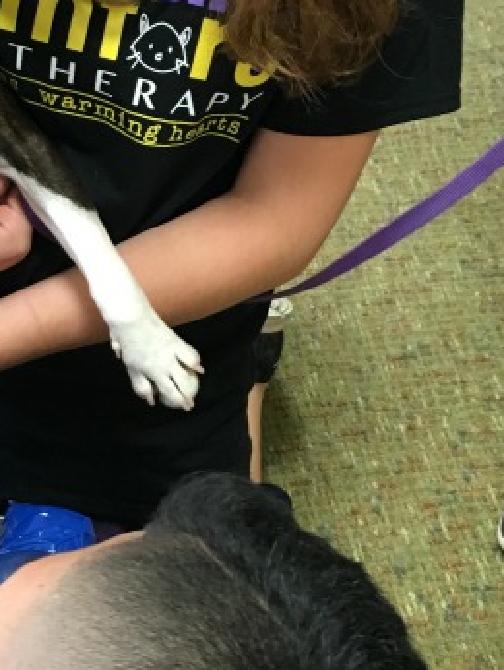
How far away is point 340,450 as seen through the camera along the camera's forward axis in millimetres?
1795

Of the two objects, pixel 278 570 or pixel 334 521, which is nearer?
pixel 278 570

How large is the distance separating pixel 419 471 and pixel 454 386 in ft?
0.54

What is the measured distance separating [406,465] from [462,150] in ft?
2.25

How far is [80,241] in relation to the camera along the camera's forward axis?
1.10 metres

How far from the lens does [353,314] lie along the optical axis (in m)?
1.97

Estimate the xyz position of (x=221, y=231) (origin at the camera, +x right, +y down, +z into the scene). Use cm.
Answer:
(-3, -9, 115)

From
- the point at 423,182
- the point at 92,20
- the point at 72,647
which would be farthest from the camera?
the point at 423,182

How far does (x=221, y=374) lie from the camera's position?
1.30m

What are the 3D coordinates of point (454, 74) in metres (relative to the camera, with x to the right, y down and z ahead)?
(0.18, -0.23, 1.13)

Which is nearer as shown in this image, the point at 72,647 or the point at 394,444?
the point at 72,647

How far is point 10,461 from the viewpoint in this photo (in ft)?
4.15

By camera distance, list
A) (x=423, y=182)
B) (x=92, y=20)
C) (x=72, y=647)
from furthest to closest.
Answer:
(x=423, y=182) > (x=92, y=20) > (x=72, y=647)

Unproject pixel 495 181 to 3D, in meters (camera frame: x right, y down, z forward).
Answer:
(0.42, -0.26, 2.19)

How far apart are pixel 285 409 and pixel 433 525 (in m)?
0.27

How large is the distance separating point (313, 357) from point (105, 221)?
78 cm

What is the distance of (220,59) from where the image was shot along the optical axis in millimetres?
1024

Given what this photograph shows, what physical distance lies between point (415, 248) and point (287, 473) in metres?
0.50

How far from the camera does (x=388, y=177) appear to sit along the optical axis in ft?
7.15

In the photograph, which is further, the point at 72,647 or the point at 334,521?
the point at 334,521

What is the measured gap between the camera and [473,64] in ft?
7.81

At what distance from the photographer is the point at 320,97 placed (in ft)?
3.55

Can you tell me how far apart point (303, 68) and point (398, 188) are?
1.16 meters
